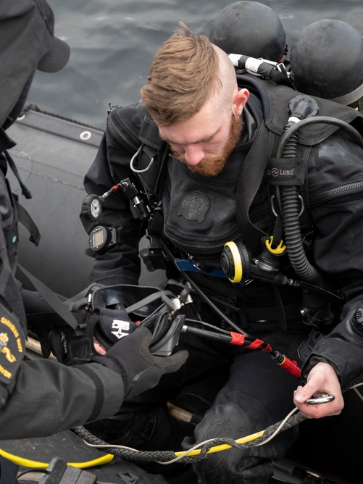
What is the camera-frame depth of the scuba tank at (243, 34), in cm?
316.4
